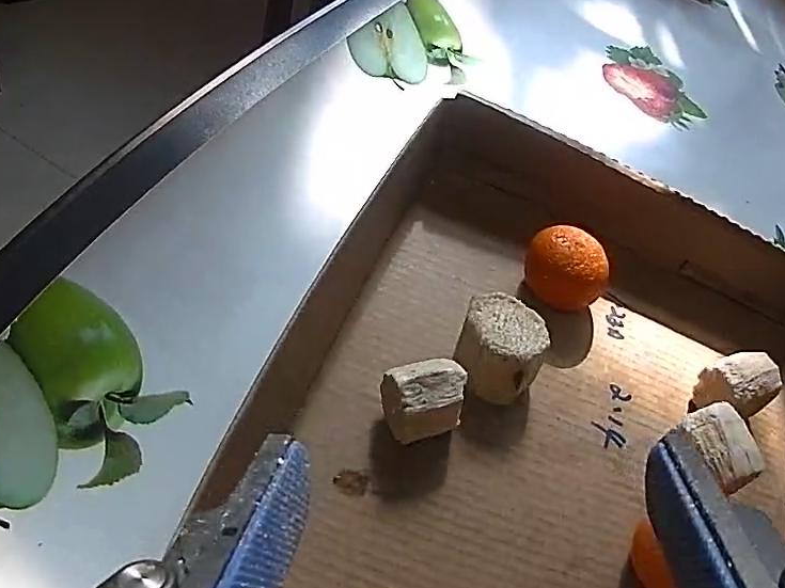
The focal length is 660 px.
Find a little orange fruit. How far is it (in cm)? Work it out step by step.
Position in the image: (567, 269)
Edge pixels: (535, 235), (597, 298)
Span in the image = sqrt((597 - 535)^2 + (298 - 235)^2) = 88 px
Actual span: about 3.4 cm
Distance = focal length * actual span / span in the image = 660 * 3.4 / 88 = 25.5 cm
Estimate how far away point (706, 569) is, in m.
0.080
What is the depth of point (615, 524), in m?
0.211
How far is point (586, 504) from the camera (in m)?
0.213
